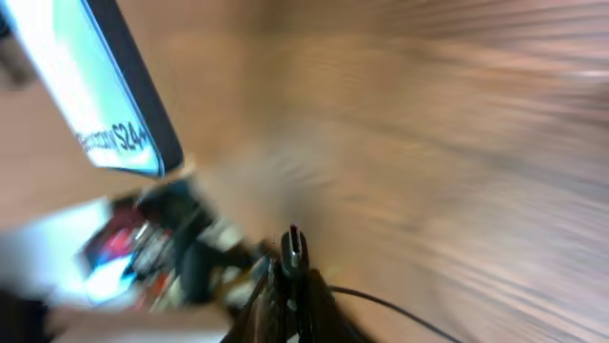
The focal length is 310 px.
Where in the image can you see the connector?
(292,245)

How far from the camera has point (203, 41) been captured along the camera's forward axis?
1.739 ft

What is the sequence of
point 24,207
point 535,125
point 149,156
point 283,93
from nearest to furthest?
point 149,156 < point 535,125 < point 283,93 < point 24,207

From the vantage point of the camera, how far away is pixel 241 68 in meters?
0.46

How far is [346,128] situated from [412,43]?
0.352 ft

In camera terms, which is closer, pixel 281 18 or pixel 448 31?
pixel 448 31

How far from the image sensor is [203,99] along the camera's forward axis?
2.009ft

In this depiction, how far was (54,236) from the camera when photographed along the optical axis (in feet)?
11.13

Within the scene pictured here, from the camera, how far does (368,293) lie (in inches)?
15.00

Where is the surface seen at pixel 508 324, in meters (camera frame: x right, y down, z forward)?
(0.165, 0.123, 0.244)

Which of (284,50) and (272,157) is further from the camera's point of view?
(272,157)

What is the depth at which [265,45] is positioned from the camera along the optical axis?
389 millimetres

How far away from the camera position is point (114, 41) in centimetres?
7.5

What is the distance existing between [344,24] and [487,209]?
19.8cm

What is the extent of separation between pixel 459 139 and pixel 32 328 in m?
0.37

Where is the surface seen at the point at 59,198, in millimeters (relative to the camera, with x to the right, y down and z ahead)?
(-582, 68, 734)

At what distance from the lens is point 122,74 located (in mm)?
77

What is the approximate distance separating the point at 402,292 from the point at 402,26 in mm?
263
